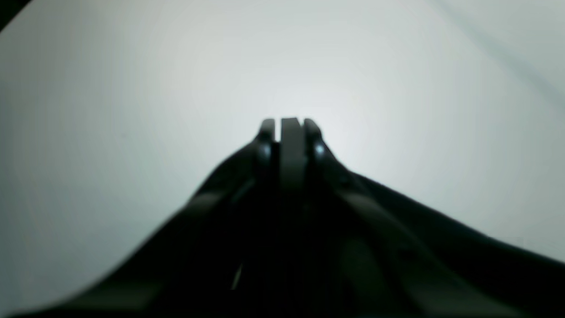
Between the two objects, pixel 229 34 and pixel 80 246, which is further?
pixel 229 34

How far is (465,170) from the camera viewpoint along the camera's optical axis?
21.1cm

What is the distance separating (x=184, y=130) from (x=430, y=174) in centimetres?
17.8

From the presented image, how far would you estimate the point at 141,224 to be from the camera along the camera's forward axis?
191mm

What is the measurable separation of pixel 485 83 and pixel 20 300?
0.357 m

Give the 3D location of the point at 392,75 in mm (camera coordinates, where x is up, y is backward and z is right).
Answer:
(69, -245, 90)

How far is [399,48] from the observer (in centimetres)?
25.7

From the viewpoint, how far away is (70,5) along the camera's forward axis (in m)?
0.267

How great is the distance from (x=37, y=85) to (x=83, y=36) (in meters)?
0.057

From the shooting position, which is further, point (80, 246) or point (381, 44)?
point (381, 44)

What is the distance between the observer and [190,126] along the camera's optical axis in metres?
0.221

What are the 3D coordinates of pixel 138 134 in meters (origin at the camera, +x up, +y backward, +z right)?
(0.018, -0.217, -0.105)

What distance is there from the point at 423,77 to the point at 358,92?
57 mm

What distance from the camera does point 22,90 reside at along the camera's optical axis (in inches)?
9.07

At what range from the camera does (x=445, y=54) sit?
255mm

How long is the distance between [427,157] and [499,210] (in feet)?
0.186

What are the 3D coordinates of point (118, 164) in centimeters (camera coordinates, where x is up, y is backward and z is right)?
(-0.4, -20.8, -11.3)

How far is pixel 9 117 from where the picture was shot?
220 millimetres

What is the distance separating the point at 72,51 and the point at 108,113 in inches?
2.92

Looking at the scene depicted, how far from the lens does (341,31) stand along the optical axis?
26.3 cm
